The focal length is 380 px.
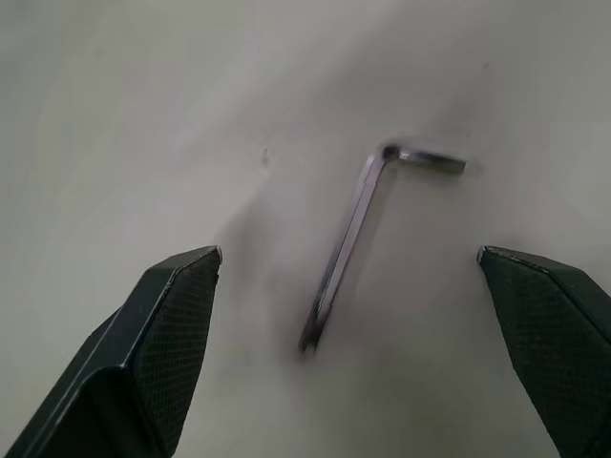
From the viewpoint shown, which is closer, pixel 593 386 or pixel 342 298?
pixel 593 386

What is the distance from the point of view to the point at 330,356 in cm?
9.6

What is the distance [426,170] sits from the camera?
4.11 inches

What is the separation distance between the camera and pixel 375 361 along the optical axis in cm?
9.2

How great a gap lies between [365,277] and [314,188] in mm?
30

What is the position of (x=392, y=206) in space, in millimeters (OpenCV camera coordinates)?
(25, -6, 104)

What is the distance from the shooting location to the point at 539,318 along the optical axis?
7.4 centimetres

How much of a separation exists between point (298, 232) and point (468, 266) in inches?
1.82

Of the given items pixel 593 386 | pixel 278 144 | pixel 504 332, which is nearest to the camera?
pixel 593 386

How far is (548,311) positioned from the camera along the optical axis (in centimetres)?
7.2

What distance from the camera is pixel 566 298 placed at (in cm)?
6.7

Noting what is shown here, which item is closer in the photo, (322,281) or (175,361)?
(175,361)

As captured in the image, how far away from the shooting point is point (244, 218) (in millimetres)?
116

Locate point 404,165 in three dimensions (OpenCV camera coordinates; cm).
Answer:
(2.9, -1.8, 10.6)

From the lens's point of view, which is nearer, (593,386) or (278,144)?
(593,386)

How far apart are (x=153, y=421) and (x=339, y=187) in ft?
0.242

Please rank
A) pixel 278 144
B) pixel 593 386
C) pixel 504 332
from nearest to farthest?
pixel 593 386, pixel 504 332, pixel 278 144

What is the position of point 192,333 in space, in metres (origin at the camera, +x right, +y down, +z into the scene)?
(-0.023, 0.022, 0.079)

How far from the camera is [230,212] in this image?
0.387 ft

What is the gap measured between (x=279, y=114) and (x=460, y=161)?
0.057 meters

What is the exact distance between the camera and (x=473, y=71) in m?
0.106

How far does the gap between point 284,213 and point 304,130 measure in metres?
0.027

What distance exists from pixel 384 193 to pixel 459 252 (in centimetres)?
2.5
